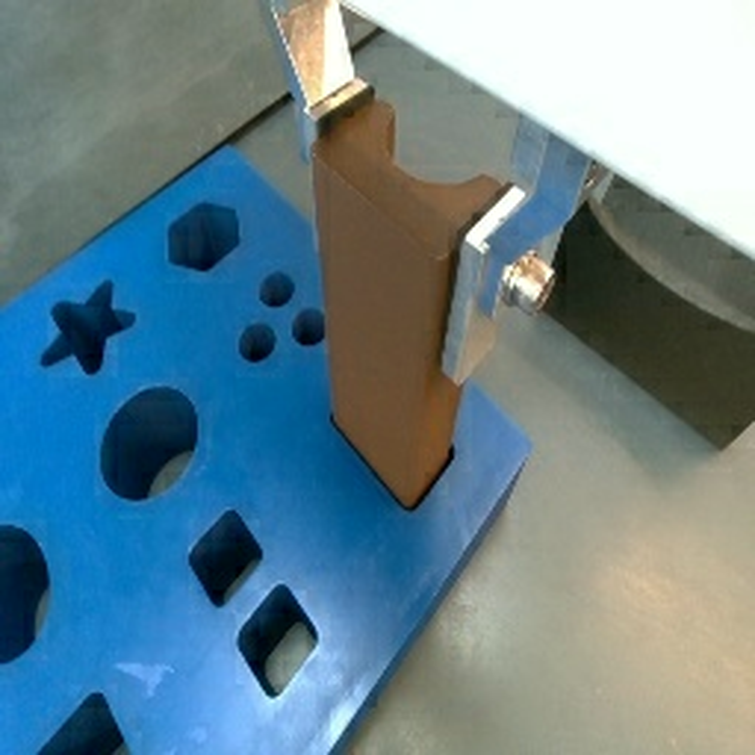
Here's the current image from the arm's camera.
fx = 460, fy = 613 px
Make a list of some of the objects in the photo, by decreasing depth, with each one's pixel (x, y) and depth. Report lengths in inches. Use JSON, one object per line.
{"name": "dark brown block", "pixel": [688, 358], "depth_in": 9.3}
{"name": "blue shape sorting board", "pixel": [193, 552], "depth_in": 7.2}

